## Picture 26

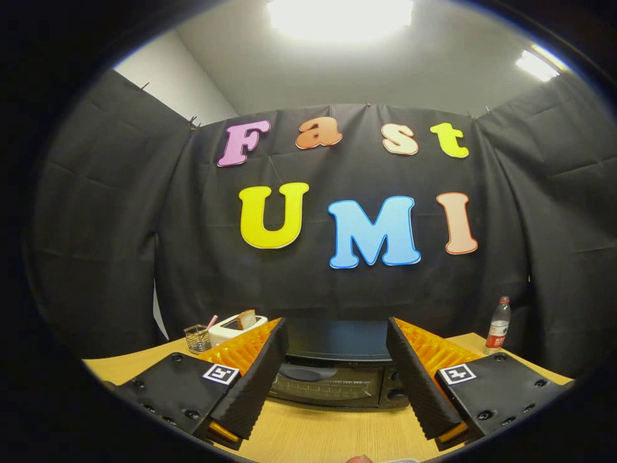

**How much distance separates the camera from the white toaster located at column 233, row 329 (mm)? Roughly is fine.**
470 mm.

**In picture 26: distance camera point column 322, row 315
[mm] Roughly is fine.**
732 mm.

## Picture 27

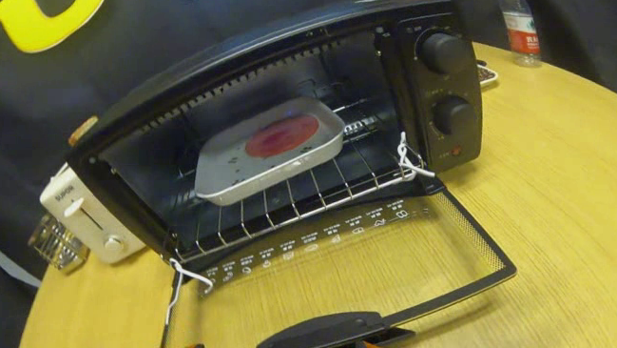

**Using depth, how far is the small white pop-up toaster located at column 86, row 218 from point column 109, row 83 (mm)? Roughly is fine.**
405 mm.

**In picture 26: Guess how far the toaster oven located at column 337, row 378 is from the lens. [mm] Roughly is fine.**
263 mm.

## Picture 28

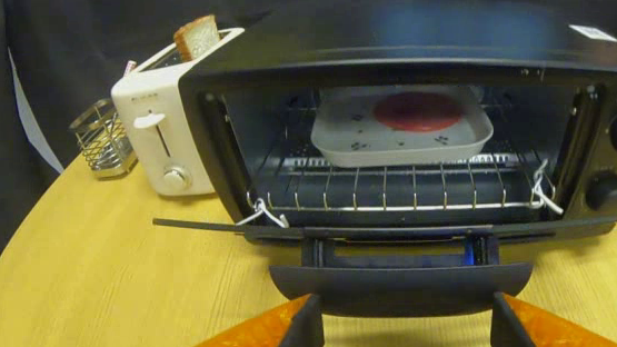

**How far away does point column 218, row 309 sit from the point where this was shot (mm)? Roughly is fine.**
276 mm.

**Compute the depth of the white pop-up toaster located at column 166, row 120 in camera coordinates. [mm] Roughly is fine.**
329 mm.

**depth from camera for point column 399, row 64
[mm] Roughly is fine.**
165 mm.

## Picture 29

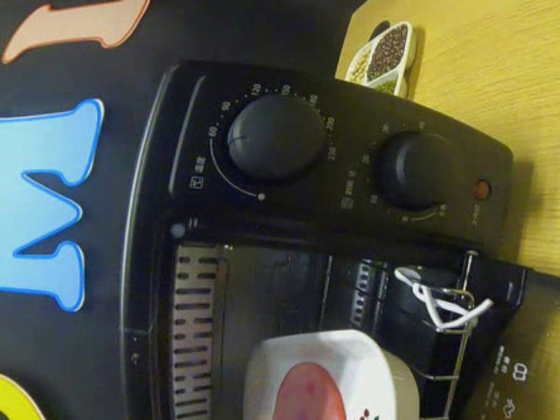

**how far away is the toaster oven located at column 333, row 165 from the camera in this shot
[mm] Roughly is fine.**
156 mm.

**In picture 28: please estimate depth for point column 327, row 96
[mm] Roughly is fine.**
393 mm.

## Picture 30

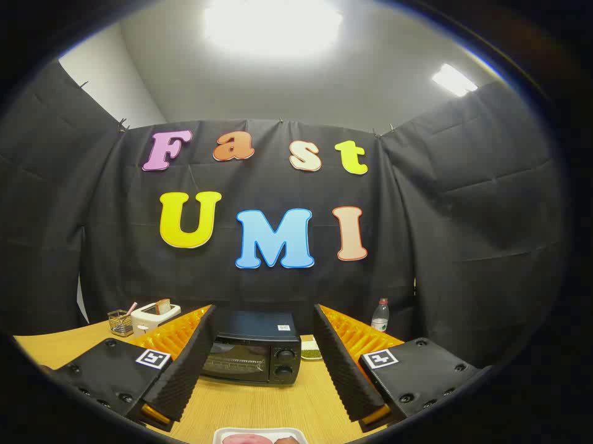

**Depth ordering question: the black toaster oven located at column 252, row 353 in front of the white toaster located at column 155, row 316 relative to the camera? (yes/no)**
Yes.

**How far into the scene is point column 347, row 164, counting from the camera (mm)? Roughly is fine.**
1173 mm.

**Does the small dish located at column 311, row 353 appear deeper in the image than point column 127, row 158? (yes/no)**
No.

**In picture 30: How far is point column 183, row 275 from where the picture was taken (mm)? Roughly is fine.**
762 mm.

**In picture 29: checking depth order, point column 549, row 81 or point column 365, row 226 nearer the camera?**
Point column 365, row 226.

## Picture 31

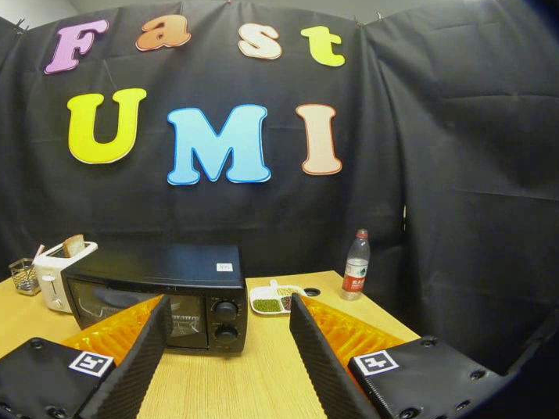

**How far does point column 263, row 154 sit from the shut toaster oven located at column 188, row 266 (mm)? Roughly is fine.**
605 mm.

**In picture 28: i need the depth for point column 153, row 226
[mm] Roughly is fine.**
375 mm.

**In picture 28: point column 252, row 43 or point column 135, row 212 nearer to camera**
Point column 252, row 43.

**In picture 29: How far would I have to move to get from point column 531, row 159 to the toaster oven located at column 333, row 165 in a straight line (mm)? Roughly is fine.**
113 mm.

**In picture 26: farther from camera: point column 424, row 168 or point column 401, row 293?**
Point column 424, row 168.

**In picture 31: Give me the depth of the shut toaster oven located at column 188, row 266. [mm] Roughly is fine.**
417 mm.

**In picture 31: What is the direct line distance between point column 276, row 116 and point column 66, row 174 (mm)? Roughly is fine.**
835 mm.

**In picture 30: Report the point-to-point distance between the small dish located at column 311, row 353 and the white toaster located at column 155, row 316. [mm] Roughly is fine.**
500 mm.

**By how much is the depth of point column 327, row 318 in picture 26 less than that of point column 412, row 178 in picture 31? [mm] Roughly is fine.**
199 mm.

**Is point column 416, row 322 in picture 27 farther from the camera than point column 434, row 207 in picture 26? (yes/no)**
No.

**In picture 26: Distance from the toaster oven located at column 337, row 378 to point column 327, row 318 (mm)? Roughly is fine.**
472 mm.

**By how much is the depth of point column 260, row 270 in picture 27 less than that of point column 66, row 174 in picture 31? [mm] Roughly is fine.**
430 mm.

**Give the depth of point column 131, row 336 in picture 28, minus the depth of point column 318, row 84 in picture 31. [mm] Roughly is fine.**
-695 mm.

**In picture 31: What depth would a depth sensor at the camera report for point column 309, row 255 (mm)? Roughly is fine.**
978 mm.

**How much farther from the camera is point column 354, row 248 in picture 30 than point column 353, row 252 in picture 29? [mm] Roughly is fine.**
801 mm.

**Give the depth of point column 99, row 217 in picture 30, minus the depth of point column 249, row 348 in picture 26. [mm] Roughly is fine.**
612 mm.

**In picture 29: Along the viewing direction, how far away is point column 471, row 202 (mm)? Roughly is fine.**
173 mm.

